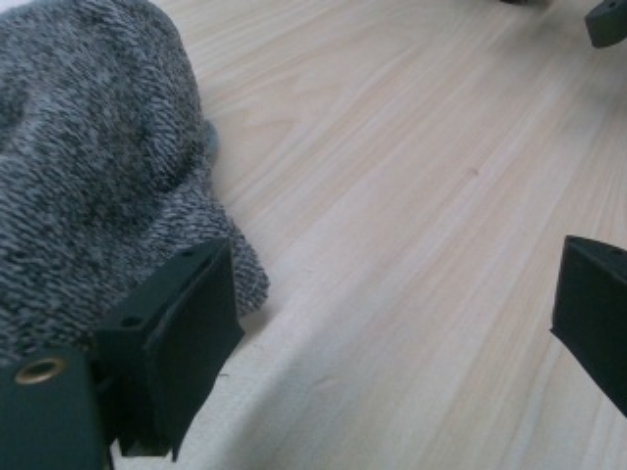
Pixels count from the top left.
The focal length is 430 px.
which farther the spot at [402, 412] vs the spot at [302, 141]: spot at [302, 141]
range to the grey sock near [67, 177] (centimeters): 12.0
camera proximity the spot at [473, 185] vs the spot at [522, 406]: spot at [522, 406]
the spot at [55, 198]/the spot at [312, 75] closer to camera: spot at [55, 198]
lens-to-spot at [310, 275] distance (centimeters): 16.6
d(the spot at [55, 198], the grey sock near [67, 177]) (centimeters): 0.8
